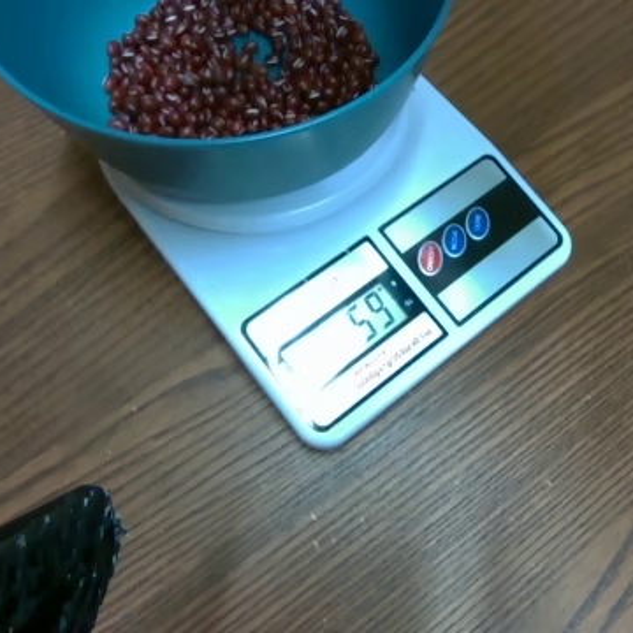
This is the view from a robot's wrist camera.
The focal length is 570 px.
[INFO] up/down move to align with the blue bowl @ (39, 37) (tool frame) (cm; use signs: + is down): -7.3
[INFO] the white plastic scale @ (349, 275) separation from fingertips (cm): 15.7
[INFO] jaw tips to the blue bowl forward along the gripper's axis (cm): 16.3
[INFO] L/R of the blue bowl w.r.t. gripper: left
